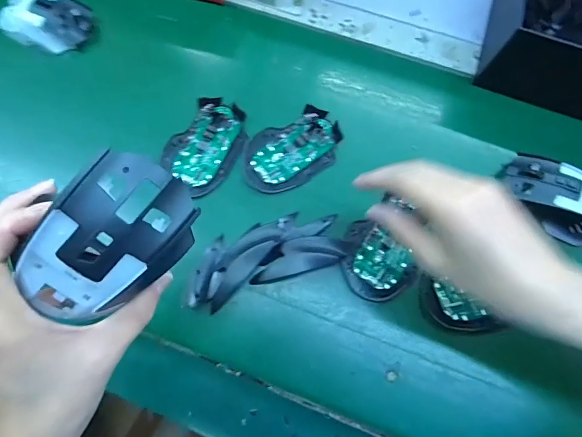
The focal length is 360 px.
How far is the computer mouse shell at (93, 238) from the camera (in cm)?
19.2
